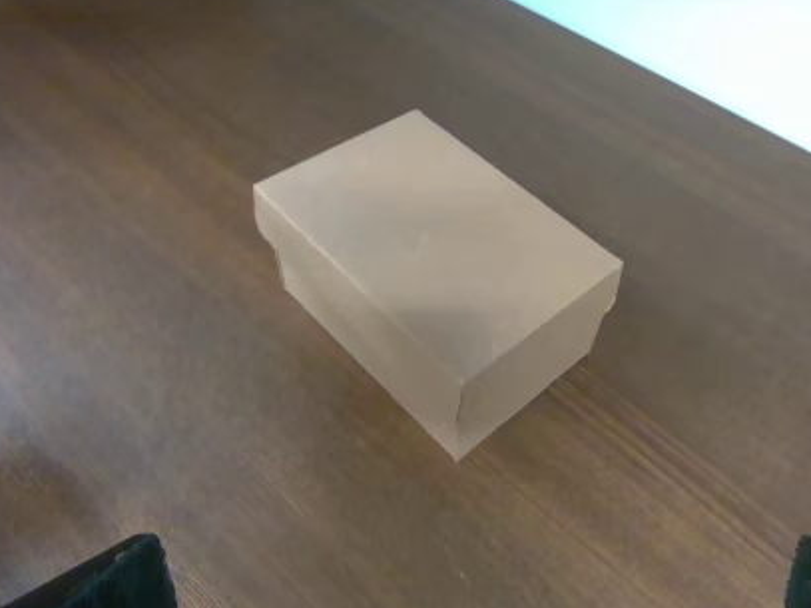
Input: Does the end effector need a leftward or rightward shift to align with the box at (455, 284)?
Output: Left
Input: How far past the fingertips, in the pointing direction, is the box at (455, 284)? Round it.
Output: 28cm
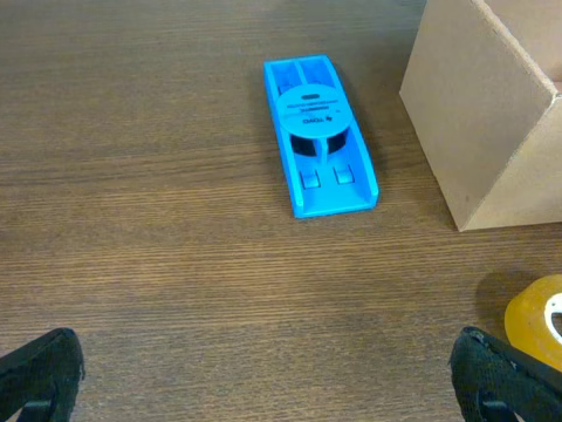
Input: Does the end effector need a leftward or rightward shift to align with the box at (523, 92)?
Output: Right
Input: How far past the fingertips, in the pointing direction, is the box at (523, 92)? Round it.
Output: 10cm
